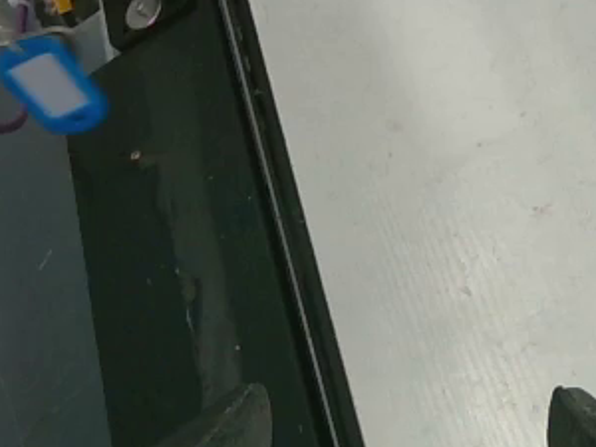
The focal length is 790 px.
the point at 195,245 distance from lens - 48 centimeters
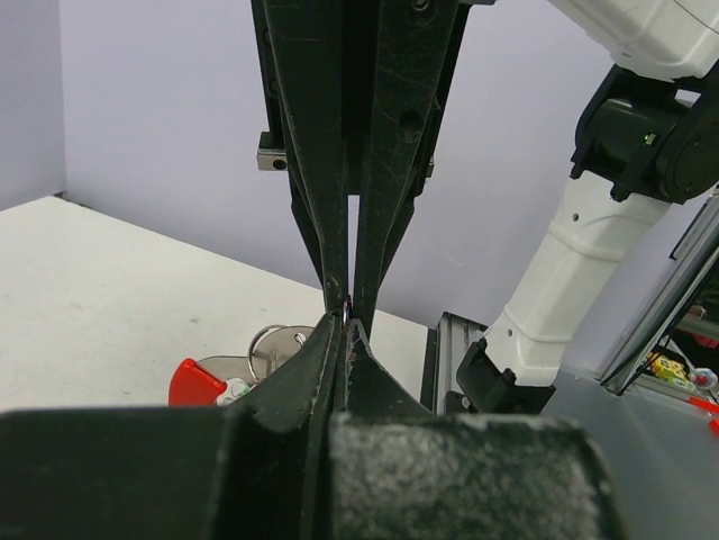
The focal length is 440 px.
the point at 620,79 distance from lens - 34 centimeters
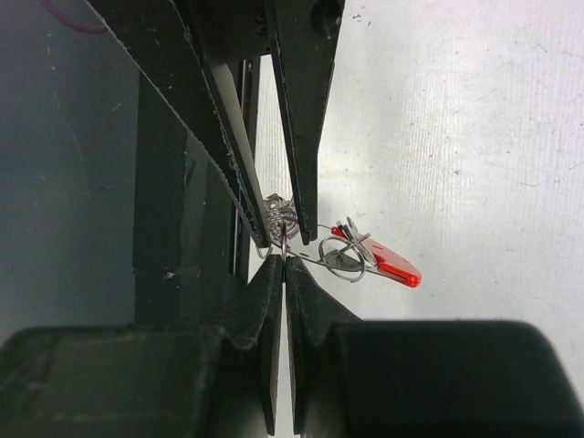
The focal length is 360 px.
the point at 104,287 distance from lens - 47 centimeters
